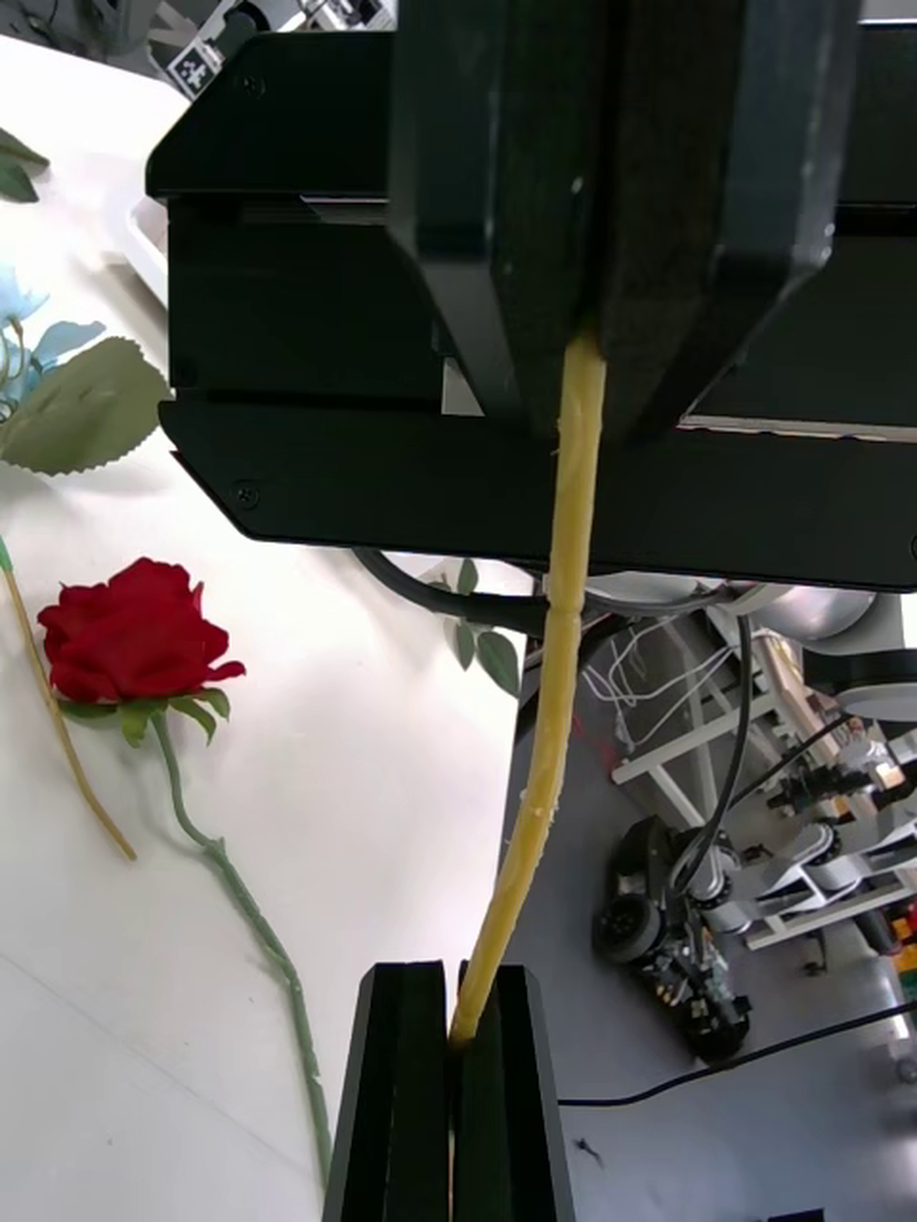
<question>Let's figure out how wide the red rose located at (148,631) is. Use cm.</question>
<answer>Around 6.7 centimeters, I'd say.</answer>
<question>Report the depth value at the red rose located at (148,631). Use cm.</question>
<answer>Roughly 33.1 centimeters.</answer>
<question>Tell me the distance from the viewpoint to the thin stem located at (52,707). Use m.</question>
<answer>Roughly 0.333 meters from the viewpoint.</answer>
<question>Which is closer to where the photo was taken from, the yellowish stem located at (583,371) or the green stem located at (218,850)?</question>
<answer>The yellowish stem, I think.</answer>
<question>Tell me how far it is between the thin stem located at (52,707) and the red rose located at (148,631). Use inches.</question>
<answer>My estimate is 2.2 inches.</answer>
